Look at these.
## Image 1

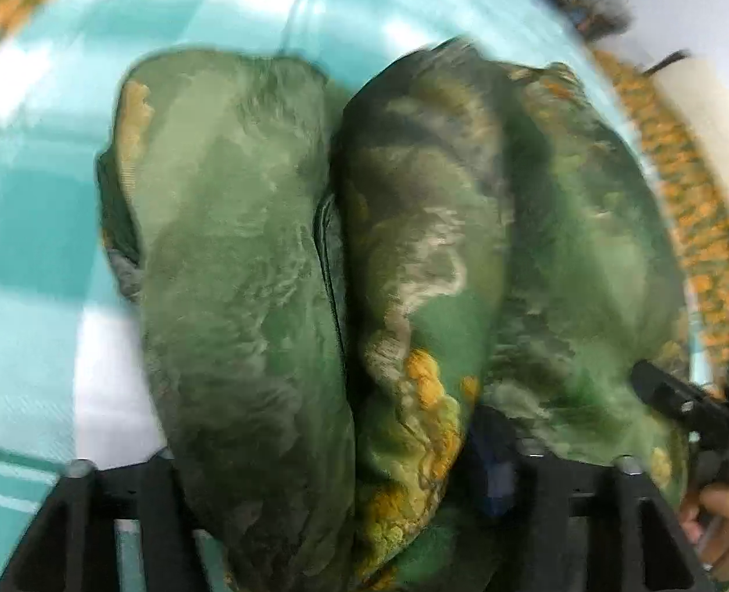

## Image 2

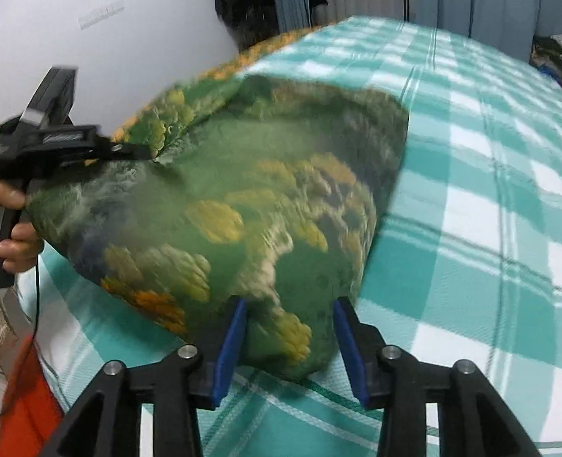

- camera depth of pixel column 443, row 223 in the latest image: 0.219 meters
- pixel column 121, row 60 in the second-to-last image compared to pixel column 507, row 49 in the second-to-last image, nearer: pixel column 121, row 60 in the second-to-last image
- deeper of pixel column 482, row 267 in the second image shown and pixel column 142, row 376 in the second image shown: pixel column 482, row 267 in the second image shown
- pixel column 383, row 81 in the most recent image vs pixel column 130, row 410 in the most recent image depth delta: 0.380 meters
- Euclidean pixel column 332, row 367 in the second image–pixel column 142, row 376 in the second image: 0.129 meters
